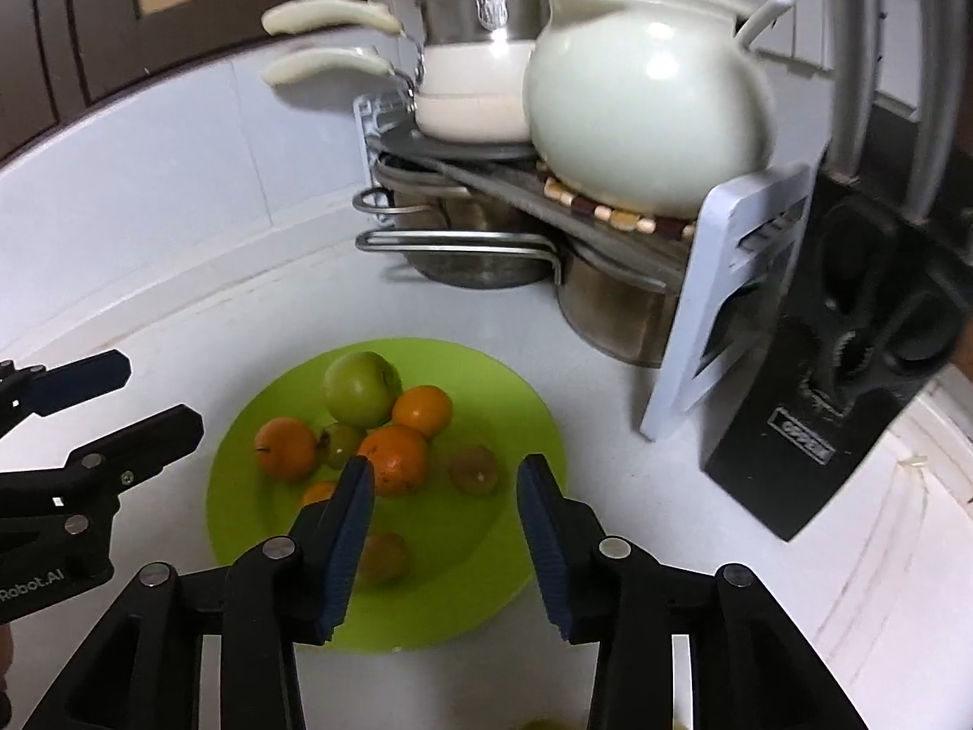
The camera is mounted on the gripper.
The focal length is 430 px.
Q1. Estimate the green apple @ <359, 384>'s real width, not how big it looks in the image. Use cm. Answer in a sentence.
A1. It's about 4.9 centimeters across.

